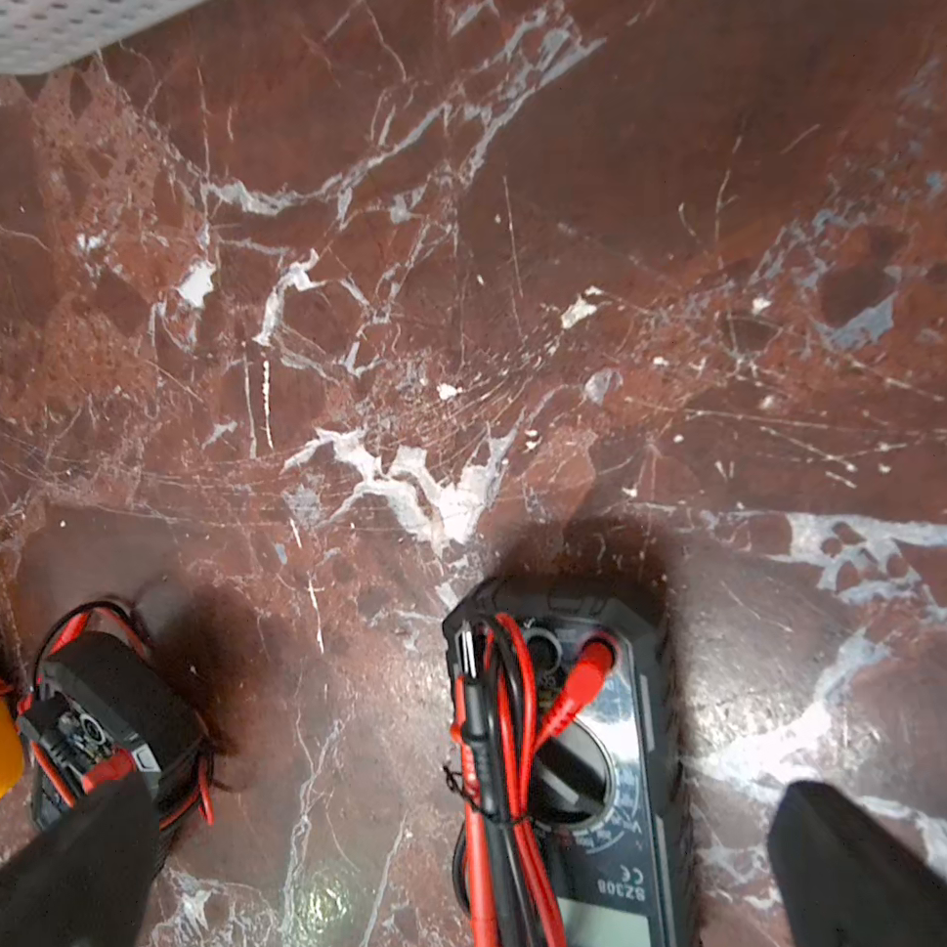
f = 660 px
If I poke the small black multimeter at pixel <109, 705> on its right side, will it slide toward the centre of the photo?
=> No
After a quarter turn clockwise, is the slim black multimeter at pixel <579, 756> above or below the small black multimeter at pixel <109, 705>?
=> Below
